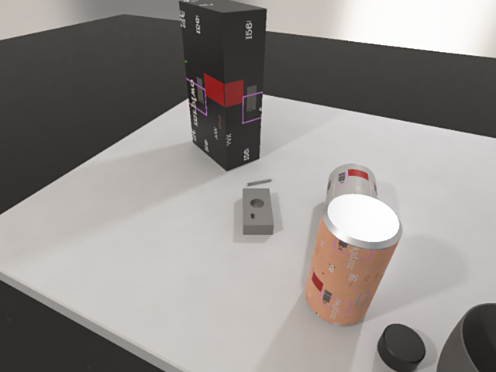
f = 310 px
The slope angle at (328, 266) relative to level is 90 degrees.
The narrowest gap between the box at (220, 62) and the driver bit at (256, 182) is 48 mm.
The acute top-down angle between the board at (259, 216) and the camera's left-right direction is 89 degrees.
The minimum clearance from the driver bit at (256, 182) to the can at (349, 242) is 183 mm.
